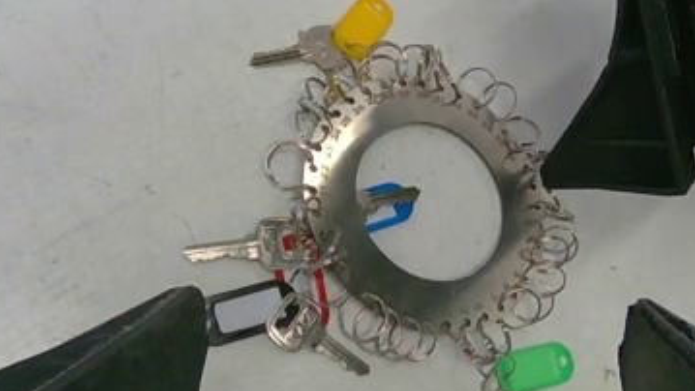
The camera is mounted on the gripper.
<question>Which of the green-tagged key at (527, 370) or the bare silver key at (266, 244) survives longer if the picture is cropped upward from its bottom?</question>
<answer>the bare silver key</answer>
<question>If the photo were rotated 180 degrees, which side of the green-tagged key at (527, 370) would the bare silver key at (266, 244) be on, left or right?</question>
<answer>right</answer>
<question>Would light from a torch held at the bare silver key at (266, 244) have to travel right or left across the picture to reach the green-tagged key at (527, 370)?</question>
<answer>right</answer>
